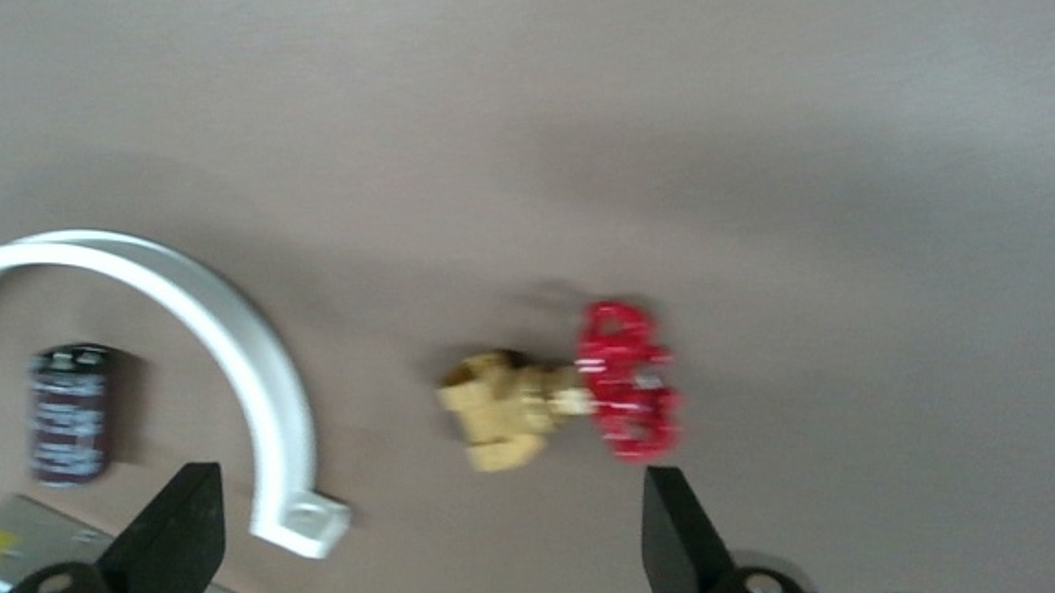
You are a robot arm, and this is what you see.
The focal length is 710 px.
the black capacitor max extent (cm): 5.1
sensor-to-red handle distance (cm): 21.3
point-to-point distance the red handle near (628, 388)–the white curved clamp near (235, 342) (cm): 13.2
